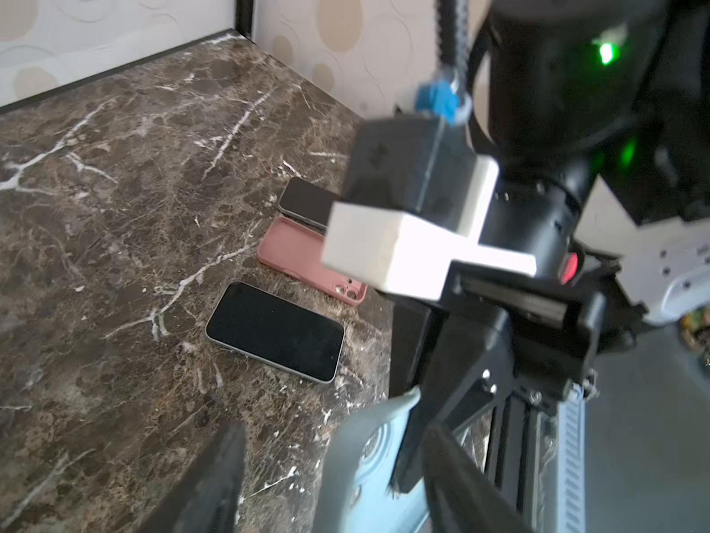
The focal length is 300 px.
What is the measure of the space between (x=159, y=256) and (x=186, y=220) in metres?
0.056

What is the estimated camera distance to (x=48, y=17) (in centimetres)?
36.4

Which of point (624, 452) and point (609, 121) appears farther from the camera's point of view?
point (624, 452)

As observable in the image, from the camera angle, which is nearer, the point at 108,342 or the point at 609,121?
the point at 609,121

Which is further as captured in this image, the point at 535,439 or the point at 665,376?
the point at 665,376

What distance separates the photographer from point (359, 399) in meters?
0.337

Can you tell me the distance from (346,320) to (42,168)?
1.307ft

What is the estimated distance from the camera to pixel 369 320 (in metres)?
0.392

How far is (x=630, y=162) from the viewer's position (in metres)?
0.167

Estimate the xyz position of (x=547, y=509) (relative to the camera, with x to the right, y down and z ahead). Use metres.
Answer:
(0.214, 0.254, 0.351)

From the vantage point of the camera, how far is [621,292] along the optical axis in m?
0.352

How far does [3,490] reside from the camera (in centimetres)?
20.0

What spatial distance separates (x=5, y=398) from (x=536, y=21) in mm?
411

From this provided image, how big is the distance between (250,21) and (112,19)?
29.8 cm

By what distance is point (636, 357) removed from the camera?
549mm

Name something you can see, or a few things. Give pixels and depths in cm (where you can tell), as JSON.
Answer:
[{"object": "blue case", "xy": [365, 466]}, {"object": "dark screen", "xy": [275, 331], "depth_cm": 32.9}, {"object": "empty pink case", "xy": [312, 263], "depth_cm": 39.0}]

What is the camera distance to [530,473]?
36.6cm

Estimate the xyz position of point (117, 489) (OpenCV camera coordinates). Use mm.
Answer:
(-190, 167, 224)
